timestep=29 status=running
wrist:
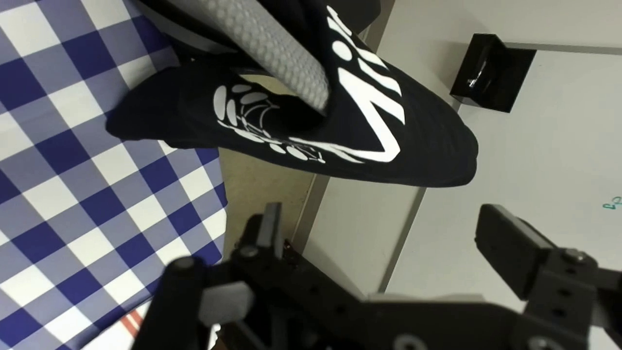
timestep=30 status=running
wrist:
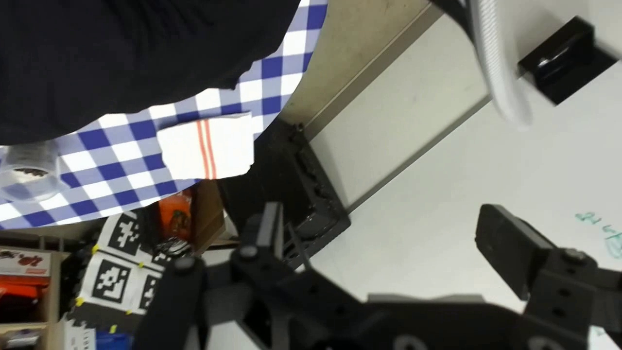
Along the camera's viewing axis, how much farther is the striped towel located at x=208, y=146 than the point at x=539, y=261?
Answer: Depth difference is 583 mm.
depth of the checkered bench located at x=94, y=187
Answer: Roughly 704 mm.
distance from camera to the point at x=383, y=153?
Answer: 1493 mm from the camera.
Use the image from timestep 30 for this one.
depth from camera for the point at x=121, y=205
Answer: Somewhere near 762 mm.
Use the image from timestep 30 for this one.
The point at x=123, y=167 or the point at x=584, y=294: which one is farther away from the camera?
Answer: I think the point at x=123, y=167.
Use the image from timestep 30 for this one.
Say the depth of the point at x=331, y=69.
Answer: Depth: 1580 mm.
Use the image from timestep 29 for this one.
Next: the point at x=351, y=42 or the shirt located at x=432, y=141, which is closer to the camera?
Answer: I'd say the point at x=351, y=42.
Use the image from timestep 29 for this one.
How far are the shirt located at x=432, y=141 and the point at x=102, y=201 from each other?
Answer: ~424 mm
